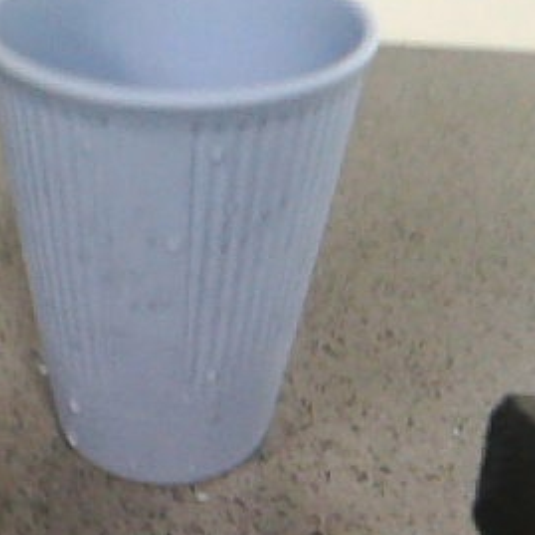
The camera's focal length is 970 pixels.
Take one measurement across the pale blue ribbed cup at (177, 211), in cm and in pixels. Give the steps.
Physical size ≈ 6.6 cm
Edge pixels: (23, 244), (337, 179)
Size in pixels = √((337 - 23)² + (244 - 179)²) = 321 px
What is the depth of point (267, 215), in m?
0.19
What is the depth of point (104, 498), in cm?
23.0
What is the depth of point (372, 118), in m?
0.40
